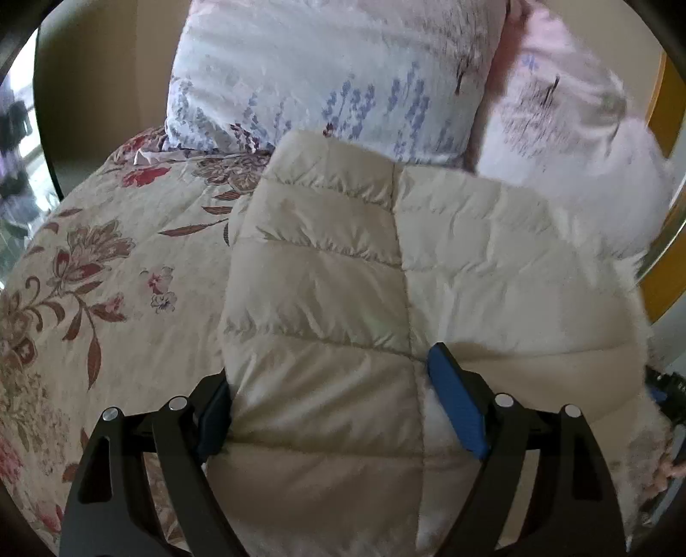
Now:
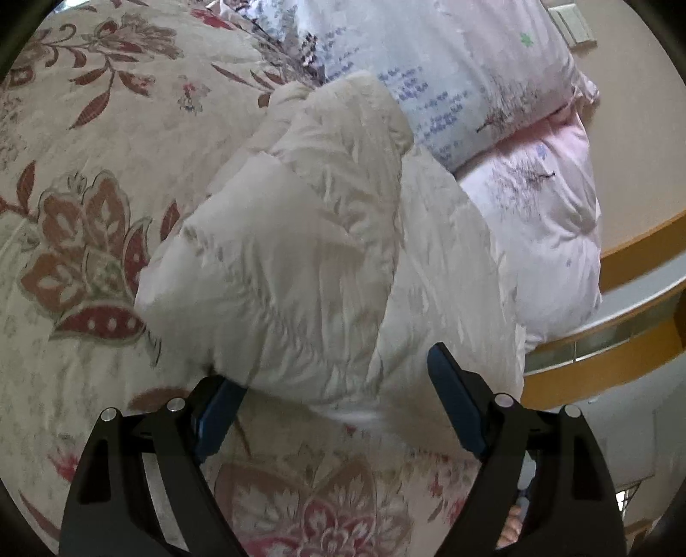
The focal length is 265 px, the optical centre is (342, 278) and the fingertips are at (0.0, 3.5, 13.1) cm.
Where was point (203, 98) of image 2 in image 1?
[171, 283]
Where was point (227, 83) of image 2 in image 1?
[187, 244]
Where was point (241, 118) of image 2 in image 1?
[216, 280]
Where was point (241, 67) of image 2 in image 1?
[192, 211]
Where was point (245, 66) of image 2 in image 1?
[194, 207]
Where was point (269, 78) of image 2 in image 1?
[224, 200]
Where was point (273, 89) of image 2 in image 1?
[234, 210]
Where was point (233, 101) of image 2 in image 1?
[201, 266]
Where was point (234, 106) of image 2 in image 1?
[204, 271]
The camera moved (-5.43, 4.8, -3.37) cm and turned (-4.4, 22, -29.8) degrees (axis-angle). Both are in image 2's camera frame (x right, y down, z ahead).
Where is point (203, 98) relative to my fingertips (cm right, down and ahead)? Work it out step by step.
Same point in image 1: (171, 283)
Lens distortion: large, but it mostly cancels out here
With the camera's turn undone = (171, 283) rotated by (4.4, -22, 29.8) degrees = (7, 101)
Disparity in x = 7 - 203 = -196 px
Pixels from centre = 7 - 342 = -335 px
Depth = (focal length * move right - pixels from centre * move ahead) / disparity = (265 * (-5.43) - (-335) * (-3.37)) / (-196) = (-1438.95 - 1128.95) / (-196) = -2567.9 / (-196) = 13.1 cm
Right of the camera: about -9.5 cm
Down from the camera: about -12.3 cm
Offset = (right, down, depth) - fingertips = (-9.5, -12.3, 13.1) - (0.0, 3.5, 13.1) = (-9.5, -15.8, 0.0) cm
Between the fingers? no
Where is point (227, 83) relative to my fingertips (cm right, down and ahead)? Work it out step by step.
Same point in image 1: (187, 244)
Lens distortion: too large to triangulate
Depth by eye: about 15.9 cm
Right of the camera: about -9.5 cm
Down from the camera: about -16.1 cm
Offset = (right, down, depth) - fingertips = (-9.5, -16.1, 15.9) - (0.0, 3.5, 13.1) = (-9.5, -19.6, 2.8) cm
Between the fingers? no
